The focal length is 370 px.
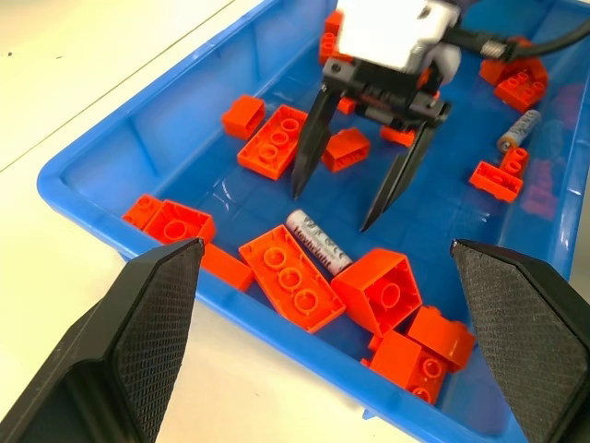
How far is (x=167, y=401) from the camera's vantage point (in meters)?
0.074

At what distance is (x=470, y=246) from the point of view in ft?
0.306

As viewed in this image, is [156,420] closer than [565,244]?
Yes

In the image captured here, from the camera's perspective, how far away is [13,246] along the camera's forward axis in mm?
209

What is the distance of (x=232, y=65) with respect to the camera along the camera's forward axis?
0.247 meters

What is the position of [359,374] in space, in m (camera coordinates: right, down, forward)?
(0.021, 0.050, 0.119)

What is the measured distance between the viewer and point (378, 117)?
225mm

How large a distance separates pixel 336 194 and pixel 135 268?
17.5 cm

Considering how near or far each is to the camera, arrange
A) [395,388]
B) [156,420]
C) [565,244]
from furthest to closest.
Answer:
[565,244] → [395,388] → [156,420]

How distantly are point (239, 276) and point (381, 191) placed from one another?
0.097 m

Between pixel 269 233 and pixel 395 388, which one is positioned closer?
pixel 395 388

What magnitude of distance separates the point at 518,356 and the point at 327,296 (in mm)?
108

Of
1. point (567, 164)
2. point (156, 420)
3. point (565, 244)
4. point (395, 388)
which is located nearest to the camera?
point (156, 420)

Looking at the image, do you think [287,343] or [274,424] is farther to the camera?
[274,424]

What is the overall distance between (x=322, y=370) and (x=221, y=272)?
7.7 cm

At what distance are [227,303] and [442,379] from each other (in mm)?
107

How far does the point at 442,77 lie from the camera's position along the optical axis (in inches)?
8.06

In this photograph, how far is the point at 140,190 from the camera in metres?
0.219

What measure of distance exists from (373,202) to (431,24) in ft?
0.334

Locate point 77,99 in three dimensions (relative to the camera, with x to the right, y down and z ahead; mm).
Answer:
(-177, -101, 293)

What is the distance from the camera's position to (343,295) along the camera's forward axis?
0.176m

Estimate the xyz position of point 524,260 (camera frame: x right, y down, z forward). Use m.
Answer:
(0.046, 0.008, 0.073)

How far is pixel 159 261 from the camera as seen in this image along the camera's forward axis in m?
0.075
